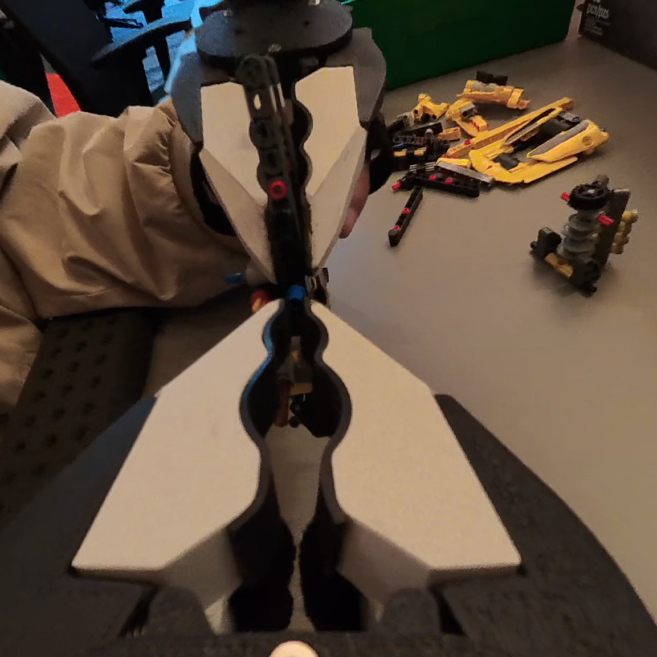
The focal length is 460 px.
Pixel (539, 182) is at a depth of 397 mm.
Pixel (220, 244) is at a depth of 351 mm.
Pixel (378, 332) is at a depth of 324 mm.
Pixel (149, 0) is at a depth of 1382 mm.
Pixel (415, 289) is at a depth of 345 mm.
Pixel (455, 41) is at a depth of 546 mm.
